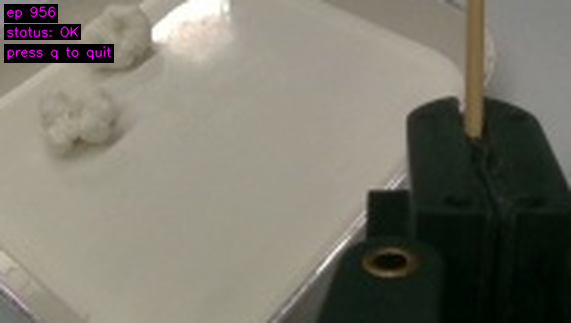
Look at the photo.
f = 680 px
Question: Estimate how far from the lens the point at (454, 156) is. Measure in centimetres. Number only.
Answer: 8.9

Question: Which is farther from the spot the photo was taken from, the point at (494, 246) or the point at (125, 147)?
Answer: point at (125, 147)

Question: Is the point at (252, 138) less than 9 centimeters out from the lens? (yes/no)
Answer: No

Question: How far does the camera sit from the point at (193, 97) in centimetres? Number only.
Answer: 23.3

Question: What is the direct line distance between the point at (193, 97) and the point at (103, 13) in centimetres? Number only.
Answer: 4.7

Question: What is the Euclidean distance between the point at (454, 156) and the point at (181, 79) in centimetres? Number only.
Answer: 16.4

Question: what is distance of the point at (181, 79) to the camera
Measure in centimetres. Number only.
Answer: 24.0

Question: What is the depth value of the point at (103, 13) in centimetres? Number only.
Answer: 24.7

